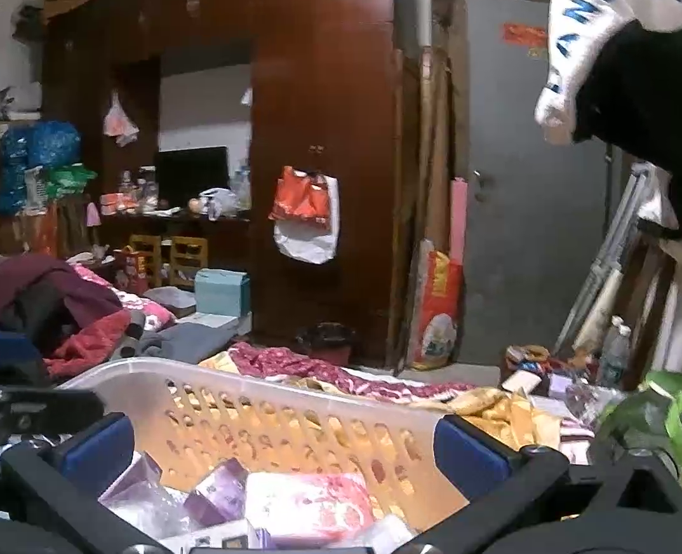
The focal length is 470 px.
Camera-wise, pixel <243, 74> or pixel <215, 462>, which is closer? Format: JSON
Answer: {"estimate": "pixel <215, 462>"}
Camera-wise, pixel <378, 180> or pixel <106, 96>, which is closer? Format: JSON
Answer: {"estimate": "pixel <378, 180>"}
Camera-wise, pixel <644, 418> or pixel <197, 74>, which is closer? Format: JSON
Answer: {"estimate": "pixel <644, 418>"}
